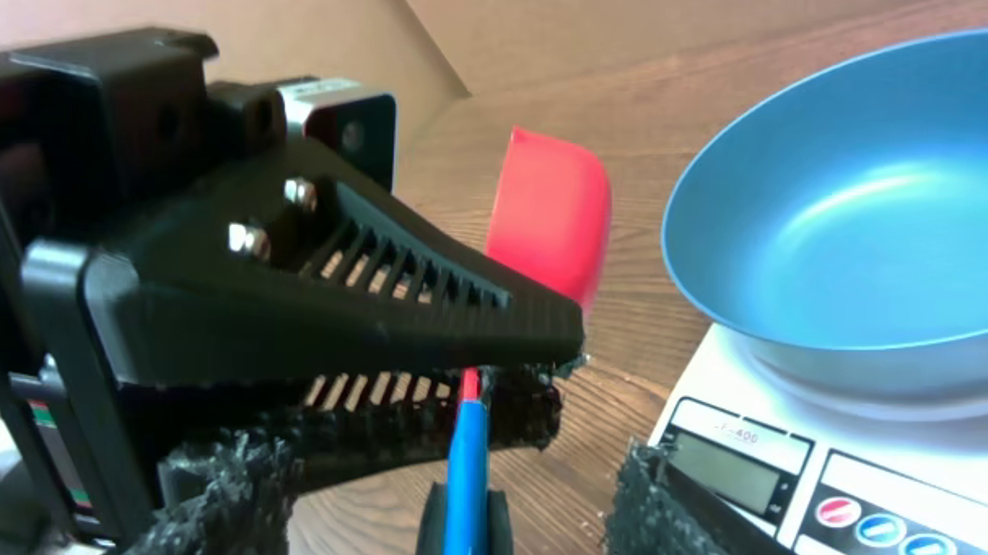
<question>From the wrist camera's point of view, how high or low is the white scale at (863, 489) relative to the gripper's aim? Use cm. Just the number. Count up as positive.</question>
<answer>-9.7</answer>
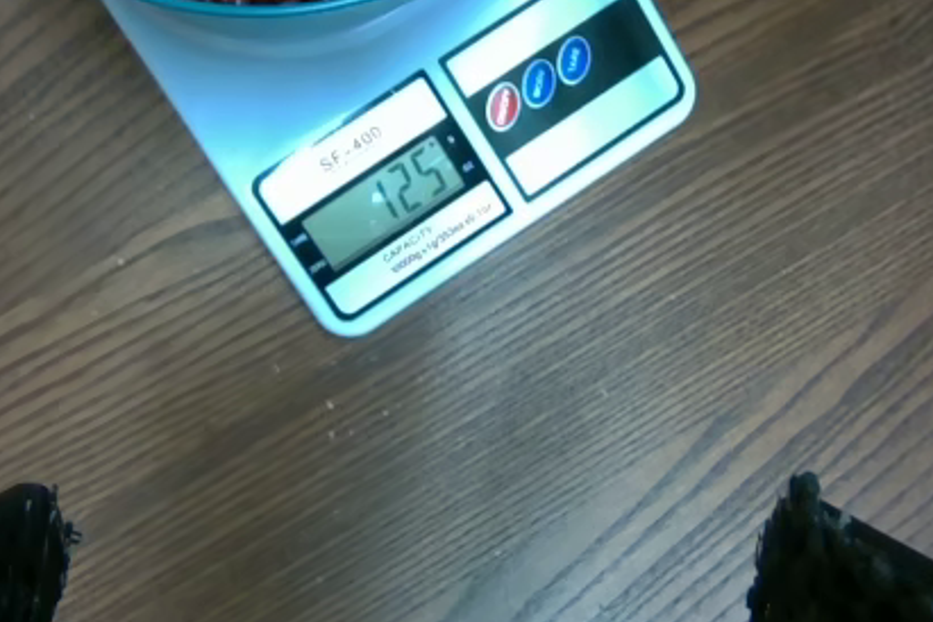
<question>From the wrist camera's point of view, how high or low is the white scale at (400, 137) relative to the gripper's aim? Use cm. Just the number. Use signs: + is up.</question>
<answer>0.4</answer>
